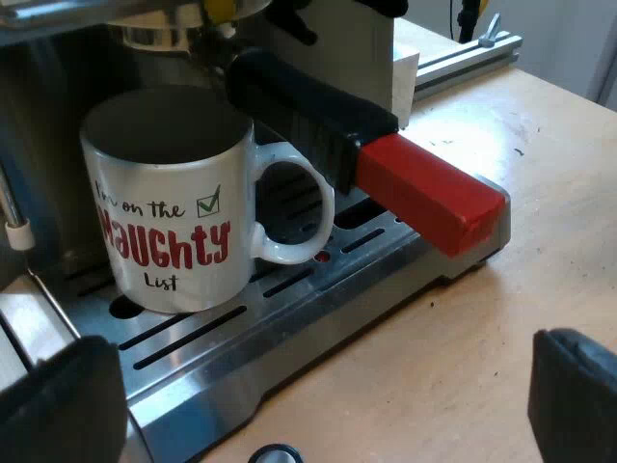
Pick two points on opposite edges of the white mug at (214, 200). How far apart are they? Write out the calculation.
True size ≈ 11.2 cm
Edge pixels: (187, 86), (237, 292)
Apparent size = √((237 - 187)² + (292 - 86)²) = 212 px
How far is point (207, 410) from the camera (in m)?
0.293
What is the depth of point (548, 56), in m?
1.350
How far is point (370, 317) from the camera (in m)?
0.364
